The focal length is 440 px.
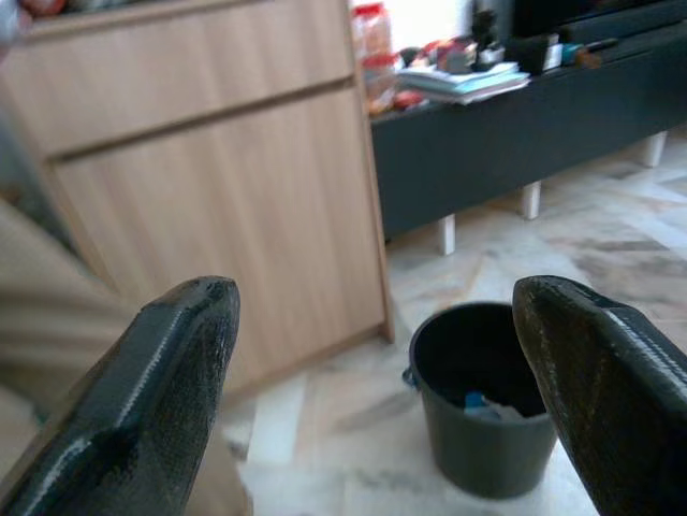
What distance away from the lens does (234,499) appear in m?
0.691

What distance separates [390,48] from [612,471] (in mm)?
1218

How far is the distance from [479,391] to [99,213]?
0.832 meters

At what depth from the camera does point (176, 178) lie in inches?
29.88

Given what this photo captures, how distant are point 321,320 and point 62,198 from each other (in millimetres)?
577

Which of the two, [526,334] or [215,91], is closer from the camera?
[526,334]

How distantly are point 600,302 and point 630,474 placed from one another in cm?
2.7

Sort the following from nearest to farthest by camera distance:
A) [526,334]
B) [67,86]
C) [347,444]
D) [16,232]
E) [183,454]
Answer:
[183,454] < [526,334] < [16,232] < [67,86] < [347,444]

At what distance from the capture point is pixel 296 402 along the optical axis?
1.095 m

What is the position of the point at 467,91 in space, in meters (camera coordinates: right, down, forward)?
(0.299, -0.408, 1.096)

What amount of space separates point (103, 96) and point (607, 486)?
765 mm

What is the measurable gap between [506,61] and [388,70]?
428mm

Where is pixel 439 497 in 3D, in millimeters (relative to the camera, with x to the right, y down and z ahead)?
(176, 467, 840)

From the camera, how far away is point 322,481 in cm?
89.7

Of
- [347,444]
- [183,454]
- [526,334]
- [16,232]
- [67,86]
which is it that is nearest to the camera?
[183,454]

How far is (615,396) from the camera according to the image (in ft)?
0.221

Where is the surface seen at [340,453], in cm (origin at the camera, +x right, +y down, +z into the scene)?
(-1.6, 43.0, 94.6)

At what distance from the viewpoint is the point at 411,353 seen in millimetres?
785

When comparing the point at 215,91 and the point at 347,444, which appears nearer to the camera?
the point at 215,91

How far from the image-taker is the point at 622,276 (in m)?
1.304

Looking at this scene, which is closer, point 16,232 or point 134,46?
point 16,232

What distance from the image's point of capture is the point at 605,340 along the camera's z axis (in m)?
0.069

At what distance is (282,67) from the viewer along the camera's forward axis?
76.1 centimetres
